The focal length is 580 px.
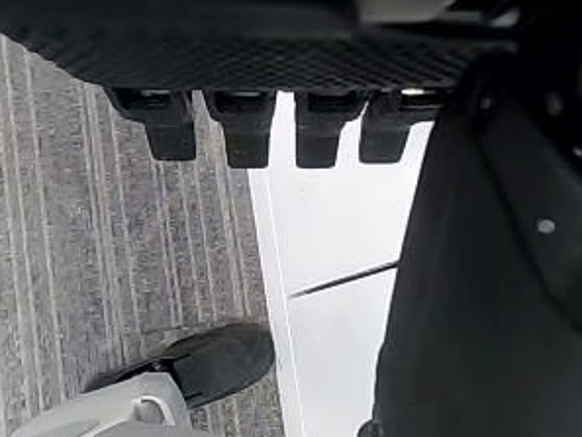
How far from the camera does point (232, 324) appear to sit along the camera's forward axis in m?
0.62

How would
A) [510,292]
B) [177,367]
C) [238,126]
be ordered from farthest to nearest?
[177,367]
[238,126]
[510,292]

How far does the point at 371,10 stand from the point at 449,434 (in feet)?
0.14

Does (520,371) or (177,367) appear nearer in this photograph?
(520,371)

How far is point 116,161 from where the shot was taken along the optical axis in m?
0.62

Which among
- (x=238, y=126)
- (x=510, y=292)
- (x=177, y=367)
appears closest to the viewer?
(x=510, y=292)

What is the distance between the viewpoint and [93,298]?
594 millimetres

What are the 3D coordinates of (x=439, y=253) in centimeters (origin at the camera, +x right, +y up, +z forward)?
(1.6, -0.4, 6.1)

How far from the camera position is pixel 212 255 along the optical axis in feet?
2.06

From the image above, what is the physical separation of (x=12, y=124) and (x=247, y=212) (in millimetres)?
260

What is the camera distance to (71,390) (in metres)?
0.58

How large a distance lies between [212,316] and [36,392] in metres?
0.19

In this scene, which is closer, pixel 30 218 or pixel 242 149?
pixel 242 149

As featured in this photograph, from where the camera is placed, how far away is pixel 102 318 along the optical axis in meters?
0.59

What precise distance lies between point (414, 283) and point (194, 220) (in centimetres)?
57.5

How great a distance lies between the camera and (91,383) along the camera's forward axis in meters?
0.58

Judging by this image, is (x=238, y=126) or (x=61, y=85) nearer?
(x=238, y=126)

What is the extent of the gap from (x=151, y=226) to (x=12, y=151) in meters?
0.16

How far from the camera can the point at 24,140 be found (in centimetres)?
60.5

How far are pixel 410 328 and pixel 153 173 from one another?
0.59 metres

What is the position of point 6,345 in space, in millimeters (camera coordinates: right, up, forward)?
(-278, -124, 571)

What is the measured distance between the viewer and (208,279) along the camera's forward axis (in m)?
0.62

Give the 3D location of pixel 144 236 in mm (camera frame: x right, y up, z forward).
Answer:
(-154, -18, 615)
